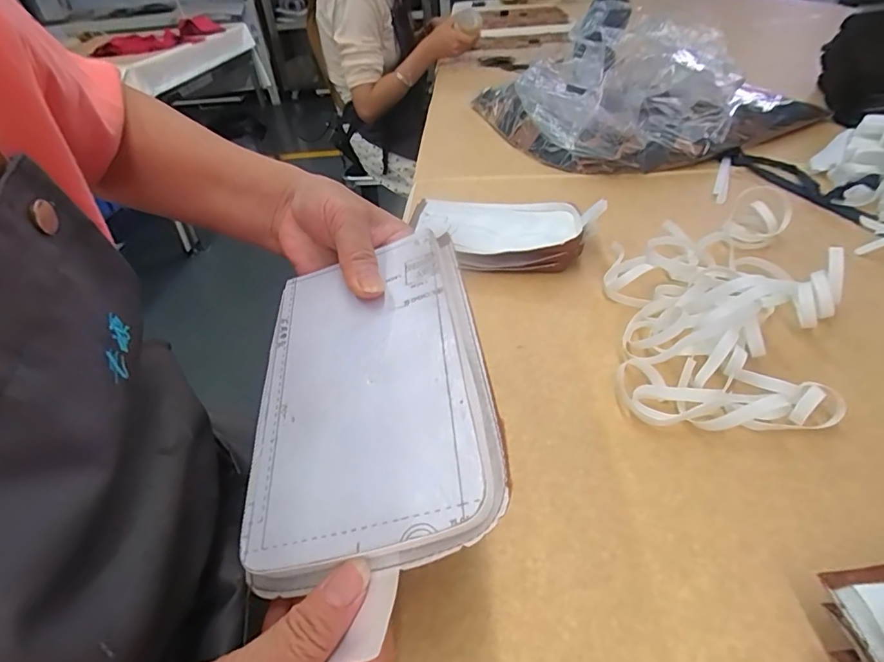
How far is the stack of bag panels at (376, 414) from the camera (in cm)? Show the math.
Edges: (408, 235), (406, 571)
True span ~ 17.6 cm
Span in the image = sqrt((408 - 406)**2 + (571 - 235)**2) = 336 px
Focal length ~ 490 px
Distance = focal length * true span / span in the image = 490 * 17.6 / 336 = 25.7 cm
